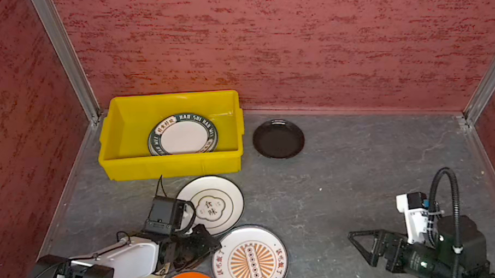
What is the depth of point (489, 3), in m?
1.00
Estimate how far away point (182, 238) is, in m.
0.81
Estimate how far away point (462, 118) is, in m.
1.28
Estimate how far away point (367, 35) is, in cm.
106.3
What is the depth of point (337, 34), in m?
1.06
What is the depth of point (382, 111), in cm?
129.6
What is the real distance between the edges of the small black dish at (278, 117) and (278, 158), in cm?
12.4
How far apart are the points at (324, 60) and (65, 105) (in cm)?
75.2
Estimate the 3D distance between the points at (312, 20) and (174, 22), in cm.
35.9
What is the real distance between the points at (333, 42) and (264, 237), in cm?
55.2
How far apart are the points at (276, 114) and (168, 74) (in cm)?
35.2
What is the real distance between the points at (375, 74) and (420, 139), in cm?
24.0
